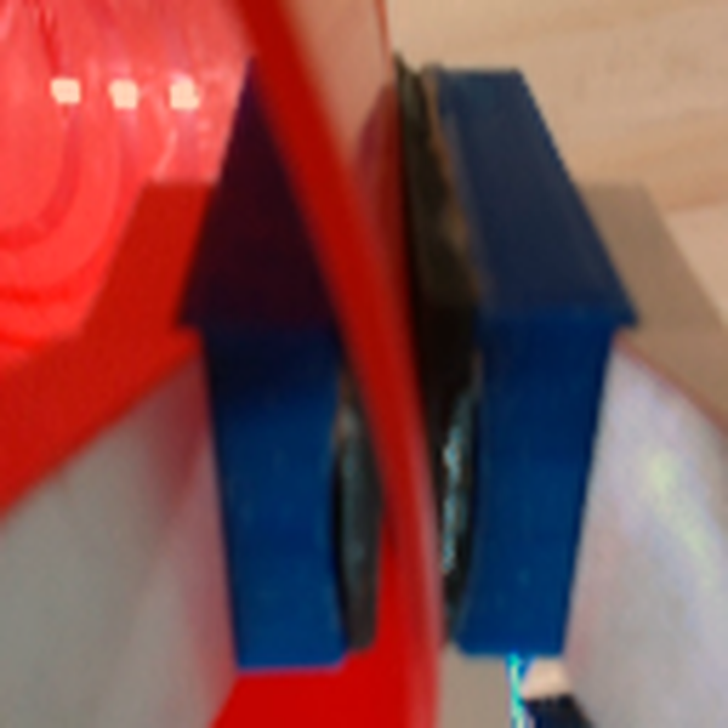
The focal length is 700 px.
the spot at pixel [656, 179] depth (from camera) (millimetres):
302
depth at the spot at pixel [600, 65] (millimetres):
277
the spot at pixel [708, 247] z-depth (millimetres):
320
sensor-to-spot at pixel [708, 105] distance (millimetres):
285
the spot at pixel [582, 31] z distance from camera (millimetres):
271
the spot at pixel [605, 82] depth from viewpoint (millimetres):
280
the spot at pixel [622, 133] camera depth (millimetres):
291
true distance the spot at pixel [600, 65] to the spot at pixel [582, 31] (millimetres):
13
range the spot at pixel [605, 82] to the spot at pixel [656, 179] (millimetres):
44
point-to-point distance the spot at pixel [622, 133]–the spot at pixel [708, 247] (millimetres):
65
